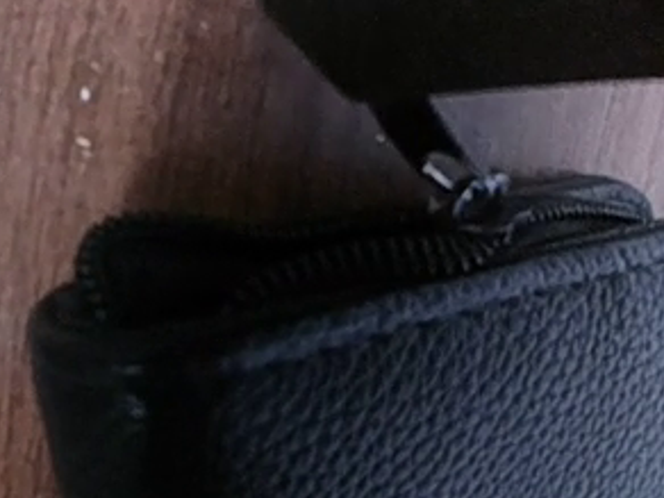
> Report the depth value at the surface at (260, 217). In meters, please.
0.095
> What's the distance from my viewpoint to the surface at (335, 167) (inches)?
3.9
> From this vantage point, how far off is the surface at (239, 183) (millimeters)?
92
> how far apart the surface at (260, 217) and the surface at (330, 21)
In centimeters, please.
3.5
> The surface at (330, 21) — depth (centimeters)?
6.4
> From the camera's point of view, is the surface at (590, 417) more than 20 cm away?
No.
